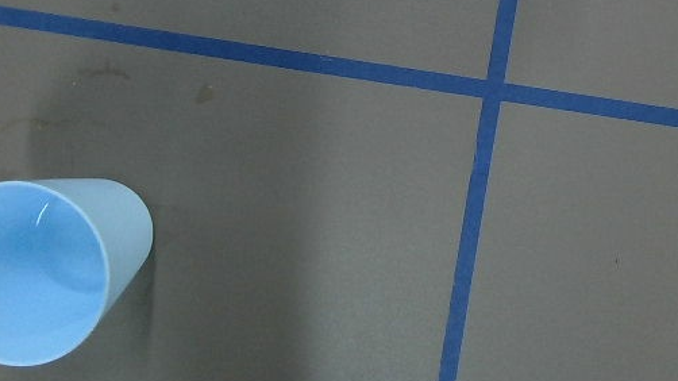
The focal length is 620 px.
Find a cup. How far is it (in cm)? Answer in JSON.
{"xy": [47, 251], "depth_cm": 32.7}
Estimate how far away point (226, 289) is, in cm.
34.1
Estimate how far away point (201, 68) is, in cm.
33.4
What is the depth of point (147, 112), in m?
0.335
